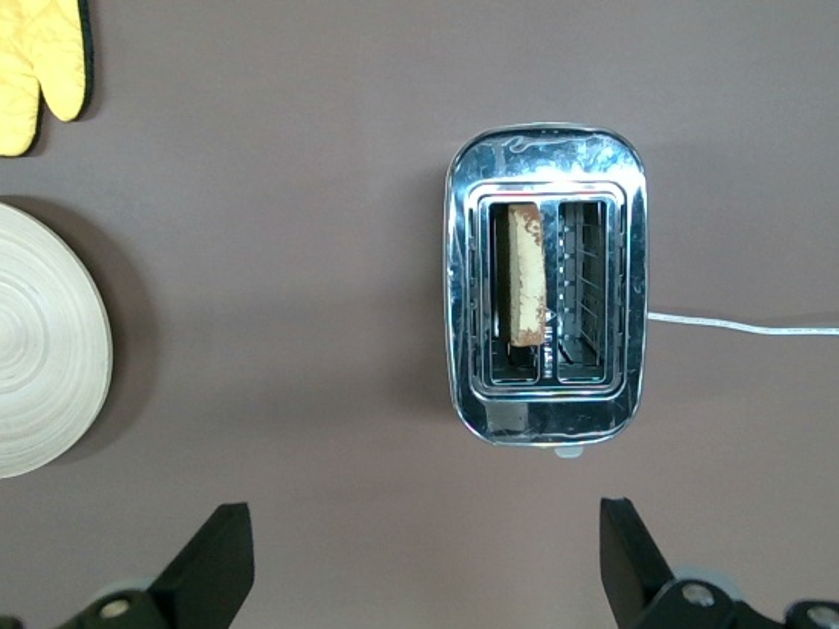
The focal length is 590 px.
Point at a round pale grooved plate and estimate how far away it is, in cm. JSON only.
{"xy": [43, 347], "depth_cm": 62.5}
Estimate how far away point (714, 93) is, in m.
0.597
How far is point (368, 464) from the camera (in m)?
0.664
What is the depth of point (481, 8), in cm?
59.0
